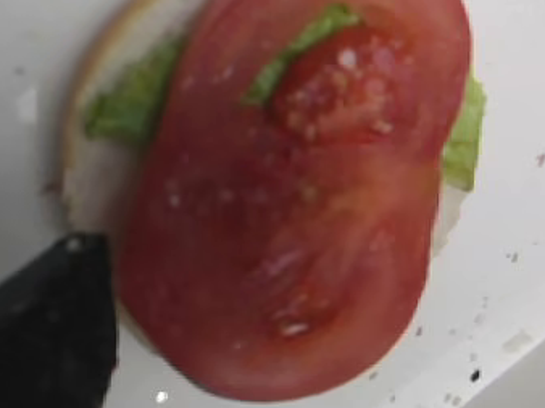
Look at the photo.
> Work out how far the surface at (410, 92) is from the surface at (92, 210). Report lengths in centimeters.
6 cm
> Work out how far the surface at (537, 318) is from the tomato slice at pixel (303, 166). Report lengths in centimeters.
14 cm
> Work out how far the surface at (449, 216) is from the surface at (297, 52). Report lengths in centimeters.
7 cm
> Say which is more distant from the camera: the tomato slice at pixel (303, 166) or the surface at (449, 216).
the surface at (449, 216)
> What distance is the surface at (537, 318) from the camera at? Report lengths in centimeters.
25 cm
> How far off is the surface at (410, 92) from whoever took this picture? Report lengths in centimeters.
15 cm
